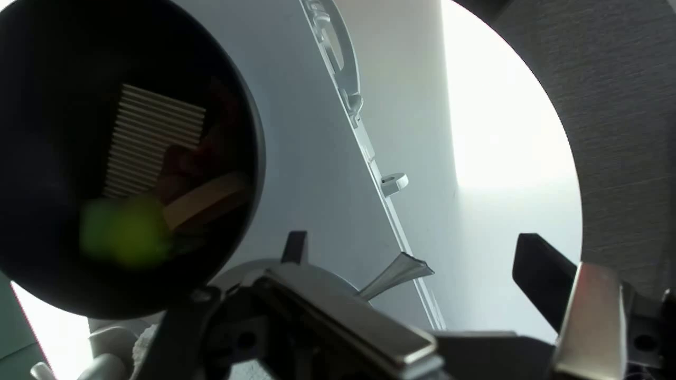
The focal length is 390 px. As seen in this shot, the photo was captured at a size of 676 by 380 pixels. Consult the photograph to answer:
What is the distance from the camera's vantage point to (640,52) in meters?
1.325

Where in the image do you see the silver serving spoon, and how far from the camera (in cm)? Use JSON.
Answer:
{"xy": [398, 273], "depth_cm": 21.8}

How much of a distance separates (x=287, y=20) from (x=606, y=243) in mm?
1585

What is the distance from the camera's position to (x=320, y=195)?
273mm

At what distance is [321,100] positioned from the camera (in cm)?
26.4

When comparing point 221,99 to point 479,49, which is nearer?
point 221,99

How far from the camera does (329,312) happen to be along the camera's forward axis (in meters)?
0.089

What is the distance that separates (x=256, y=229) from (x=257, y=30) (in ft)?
0.452

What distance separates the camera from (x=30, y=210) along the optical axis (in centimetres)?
21.4

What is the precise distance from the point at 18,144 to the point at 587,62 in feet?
5.243

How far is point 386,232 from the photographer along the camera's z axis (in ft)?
0.894

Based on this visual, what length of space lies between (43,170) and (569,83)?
1.553 metres

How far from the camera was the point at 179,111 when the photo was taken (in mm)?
237

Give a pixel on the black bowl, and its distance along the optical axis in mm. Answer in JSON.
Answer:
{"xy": [258, 158], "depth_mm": 180}

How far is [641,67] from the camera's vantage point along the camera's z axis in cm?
133.1

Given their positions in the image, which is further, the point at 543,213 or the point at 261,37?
the point at 543,213

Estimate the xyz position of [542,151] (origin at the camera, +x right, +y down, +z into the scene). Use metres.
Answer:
(0.353, -0.070, 0.676)

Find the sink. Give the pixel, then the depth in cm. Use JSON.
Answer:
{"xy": [247, 270], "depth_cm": 29.0}

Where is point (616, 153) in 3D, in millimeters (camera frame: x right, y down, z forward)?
(982, -136, 1380)

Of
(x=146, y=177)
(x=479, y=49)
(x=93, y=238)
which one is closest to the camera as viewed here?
(x=93, y=238)
